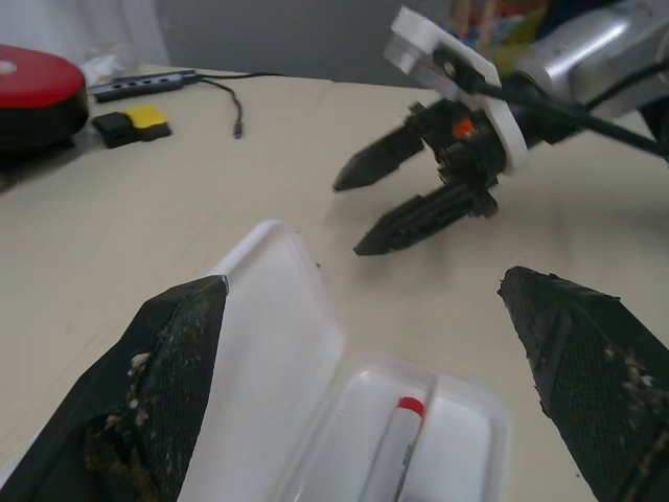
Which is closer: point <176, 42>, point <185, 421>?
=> Point <185, 421>
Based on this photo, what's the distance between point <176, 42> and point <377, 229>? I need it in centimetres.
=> 77.2 cm
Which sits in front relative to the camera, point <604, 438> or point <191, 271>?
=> Point <604, 438>
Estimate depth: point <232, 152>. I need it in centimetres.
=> 45.3 cm
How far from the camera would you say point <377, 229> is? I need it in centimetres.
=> 24.9 cm
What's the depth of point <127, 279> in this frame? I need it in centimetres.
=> 30.2 cm
